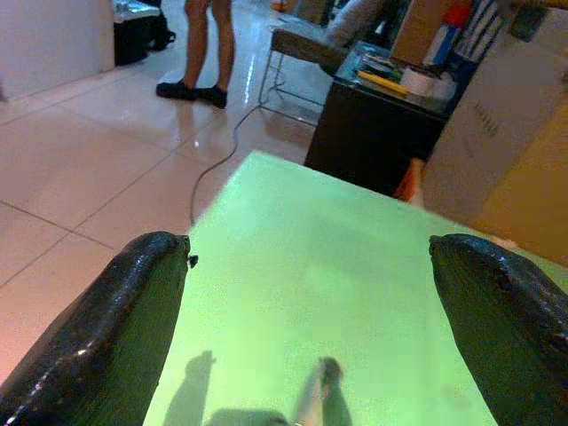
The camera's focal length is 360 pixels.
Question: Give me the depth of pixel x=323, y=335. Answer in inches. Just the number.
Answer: 10.5

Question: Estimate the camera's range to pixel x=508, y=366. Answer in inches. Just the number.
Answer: 2.8

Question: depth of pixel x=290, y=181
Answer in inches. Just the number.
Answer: 16.8

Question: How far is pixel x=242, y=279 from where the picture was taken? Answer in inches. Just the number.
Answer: 11.5

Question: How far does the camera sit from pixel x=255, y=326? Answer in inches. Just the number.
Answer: 10.1

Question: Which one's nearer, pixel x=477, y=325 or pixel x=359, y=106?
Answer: pixel x=477, y=325

